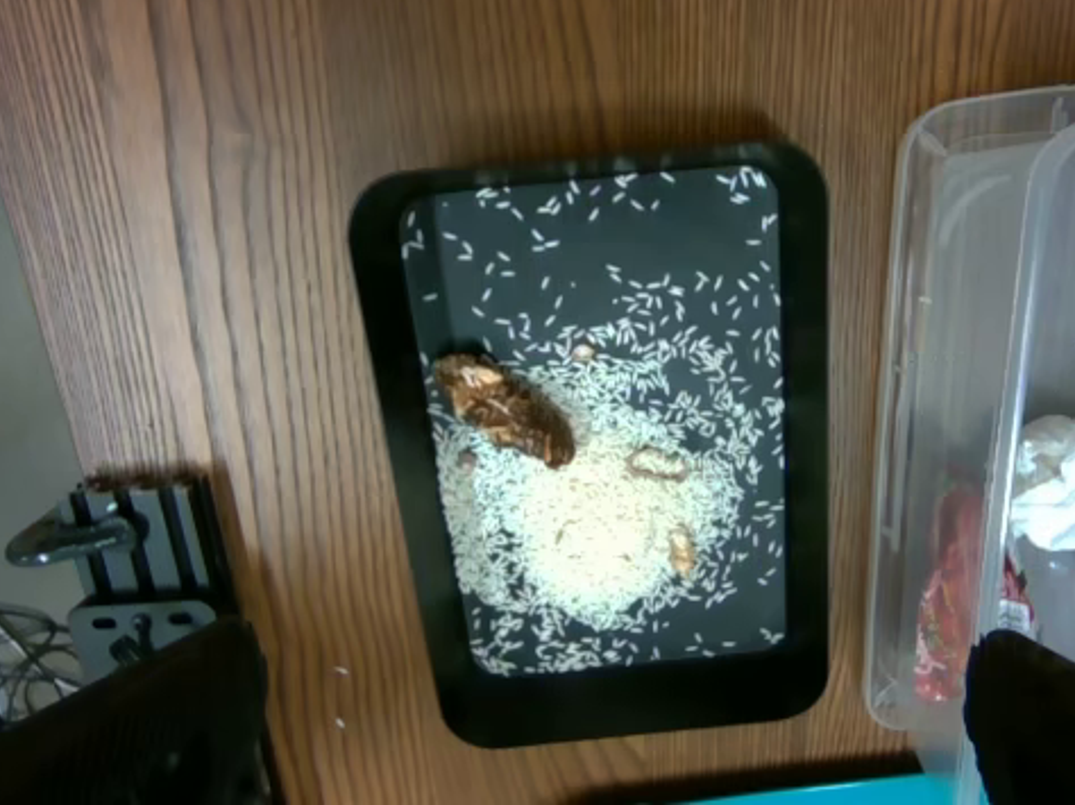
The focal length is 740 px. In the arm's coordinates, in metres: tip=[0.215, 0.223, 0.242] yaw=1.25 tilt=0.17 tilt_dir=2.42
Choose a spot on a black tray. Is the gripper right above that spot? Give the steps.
Black tray: pixel (740, 688)
Where the gripper would land: (583, 311)
Gap right in the image ≈ 0.083 m
Gap up in the image ≈ -0.204 m
Image right, in the arm's axes = (cos(yaw), sin(yaw)) = (cos(1.25), sin(1.25)) = (0.315, 0.949)
Image up, in the arm's axes = (-sin(yaw), cos(yaw)) = (-0.949, 0.315)
Move = gap right × image right + gap up × image up = 0.083 × (0.315, 0.949) + (-0.204) × (-0.949, 0.315) = (0.220, 0.015) m
New position = tip + move = (0.215, 0.223) + (0.220, 0.015) = (0.435, 0.238) m
Distance to move = √(0.220² + 0.015²) = 0.221 m
Lined up (within 0.02 m)? 0.221 ≥ 0.02, so no
